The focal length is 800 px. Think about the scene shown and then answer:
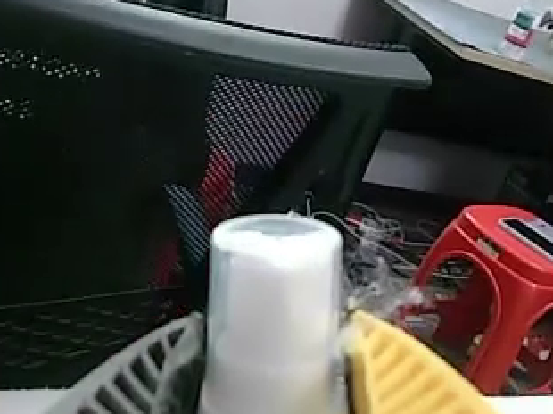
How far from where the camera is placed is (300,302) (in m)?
0.115

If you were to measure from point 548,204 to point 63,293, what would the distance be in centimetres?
190.3

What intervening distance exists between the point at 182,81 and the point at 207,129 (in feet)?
0.159

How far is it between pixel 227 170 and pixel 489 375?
4.179 ft

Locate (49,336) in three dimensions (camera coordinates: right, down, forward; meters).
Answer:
(-0.165, 0.093, 0.593)

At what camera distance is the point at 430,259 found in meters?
1.726

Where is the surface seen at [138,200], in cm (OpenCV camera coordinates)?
(-8.8, -0.4, 51.5)

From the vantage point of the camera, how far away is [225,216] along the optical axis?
1.860 feet

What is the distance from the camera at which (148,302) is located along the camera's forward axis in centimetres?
62.3

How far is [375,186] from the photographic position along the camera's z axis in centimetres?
232.6

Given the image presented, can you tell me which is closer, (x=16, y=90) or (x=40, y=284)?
(x=16, y=90)

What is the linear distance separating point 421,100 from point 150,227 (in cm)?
175.1

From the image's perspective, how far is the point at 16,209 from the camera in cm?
48.5

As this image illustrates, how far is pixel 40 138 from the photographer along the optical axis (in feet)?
1.446

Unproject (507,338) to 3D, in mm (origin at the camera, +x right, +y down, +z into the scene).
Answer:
(459, 260, 1607)

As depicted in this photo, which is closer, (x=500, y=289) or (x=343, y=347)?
(x=343, y=347)

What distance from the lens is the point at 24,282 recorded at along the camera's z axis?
545 millimetres

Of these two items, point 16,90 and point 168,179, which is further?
point 168,179

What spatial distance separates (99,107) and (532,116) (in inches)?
82.03

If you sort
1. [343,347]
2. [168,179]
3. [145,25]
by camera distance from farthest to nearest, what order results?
[168,179]
[145,25]
[343,347]

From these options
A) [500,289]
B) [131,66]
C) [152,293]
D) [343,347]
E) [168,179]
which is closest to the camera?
[343,347]

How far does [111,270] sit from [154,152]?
123 mm

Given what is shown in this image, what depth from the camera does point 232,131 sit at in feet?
1.592
